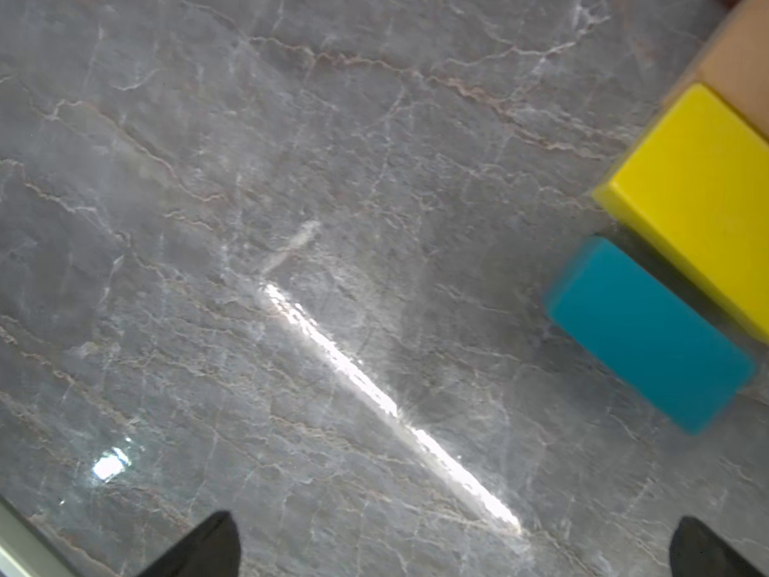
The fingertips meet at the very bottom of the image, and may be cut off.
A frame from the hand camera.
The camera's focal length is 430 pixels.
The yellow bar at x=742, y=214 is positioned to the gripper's right.
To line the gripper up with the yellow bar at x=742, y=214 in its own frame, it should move 0.069 meters to the right and 0.059 meters up.
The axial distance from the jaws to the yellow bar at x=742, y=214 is 0.038 meters.
